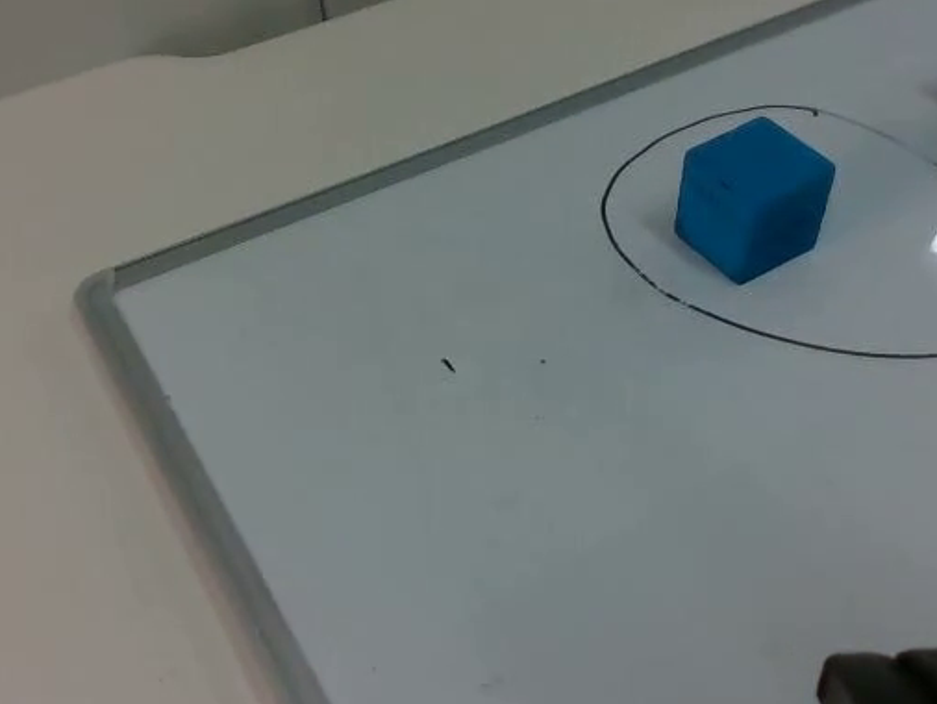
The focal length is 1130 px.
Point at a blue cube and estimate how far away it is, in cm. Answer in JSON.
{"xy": [756, 188], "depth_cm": 51.7}
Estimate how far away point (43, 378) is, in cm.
53.6
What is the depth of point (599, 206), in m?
0.596
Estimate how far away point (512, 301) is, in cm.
55.3
